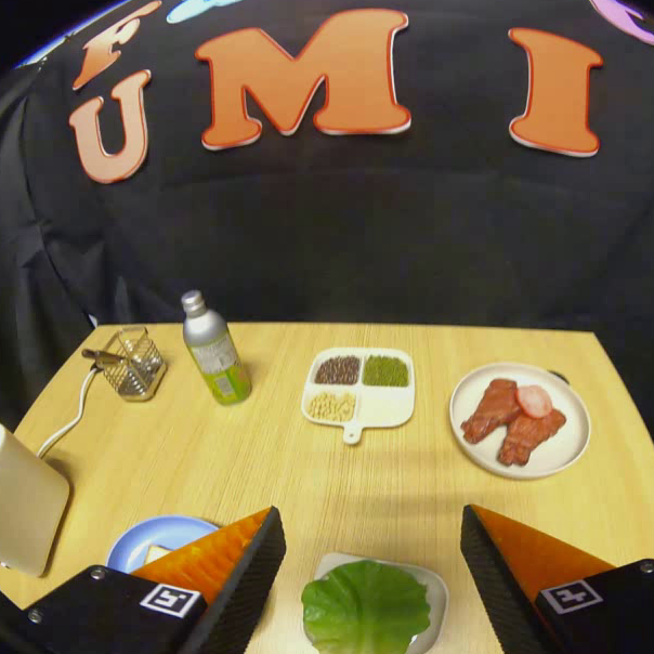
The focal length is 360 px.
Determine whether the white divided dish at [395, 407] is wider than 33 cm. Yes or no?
no

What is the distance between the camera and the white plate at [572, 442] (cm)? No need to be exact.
Somewhere near 41 cm.

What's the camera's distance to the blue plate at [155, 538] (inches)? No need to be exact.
It's about 12 in away.

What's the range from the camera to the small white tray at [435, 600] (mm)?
I'd estimate 279 mm.

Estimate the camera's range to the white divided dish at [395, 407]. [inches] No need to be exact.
It's 19 in away.

